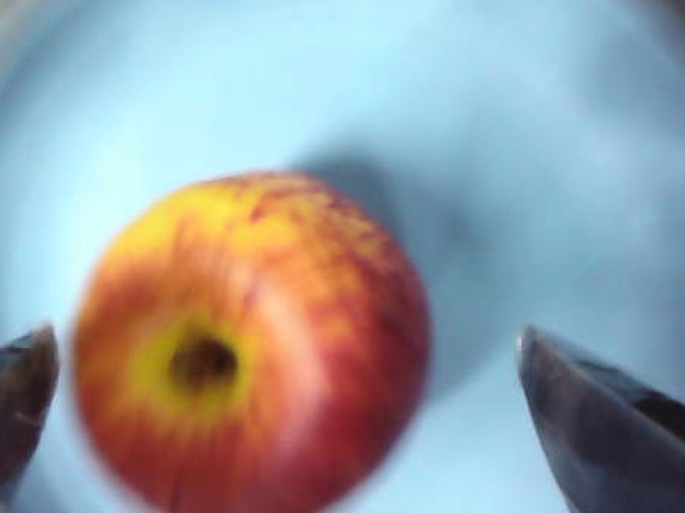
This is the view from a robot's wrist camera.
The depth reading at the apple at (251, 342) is 4.2 inches.
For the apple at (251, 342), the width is 2.3 inches.
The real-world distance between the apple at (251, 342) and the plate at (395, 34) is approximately 3.6 inches.
